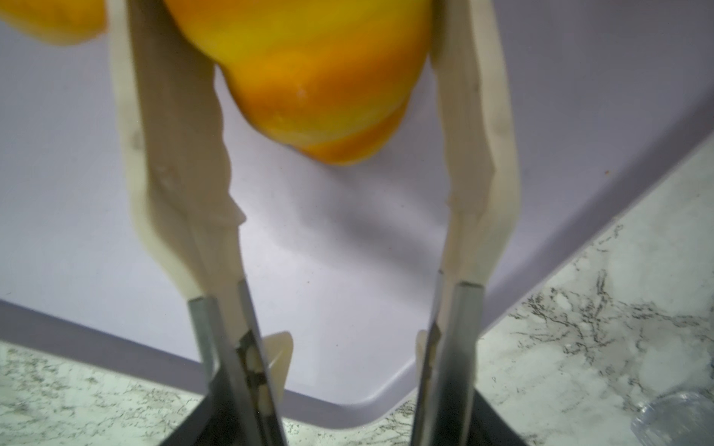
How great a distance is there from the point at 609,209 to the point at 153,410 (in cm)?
29.2

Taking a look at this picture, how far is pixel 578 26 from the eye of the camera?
9.3 centimetres

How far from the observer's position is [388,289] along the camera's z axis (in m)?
0.141

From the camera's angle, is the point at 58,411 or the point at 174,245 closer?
the point at 174,245

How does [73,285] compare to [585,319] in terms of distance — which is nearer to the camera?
[73,285]

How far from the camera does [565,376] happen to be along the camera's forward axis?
0.214m

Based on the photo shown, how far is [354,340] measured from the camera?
0.514 feet

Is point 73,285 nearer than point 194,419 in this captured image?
No

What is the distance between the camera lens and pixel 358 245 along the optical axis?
12.4 centimetres

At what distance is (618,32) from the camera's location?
96 mm

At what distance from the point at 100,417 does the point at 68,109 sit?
0.197 meters

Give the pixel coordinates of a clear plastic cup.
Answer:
(676,421)

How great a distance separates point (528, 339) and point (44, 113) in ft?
0.893

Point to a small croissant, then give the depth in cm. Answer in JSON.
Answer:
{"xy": [307, 75], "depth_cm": 5.6}

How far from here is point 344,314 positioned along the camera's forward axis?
0.145 meters

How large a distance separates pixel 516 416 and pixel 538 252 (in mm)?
178

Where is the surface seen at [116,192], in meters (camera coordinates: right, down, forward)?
(-0.096, -0.012, 0.096)

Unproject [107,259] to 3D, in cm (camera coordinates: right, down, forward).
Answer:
(-11.3, 1.6, 11.0)

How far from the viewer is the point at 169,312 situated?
5.08 inches
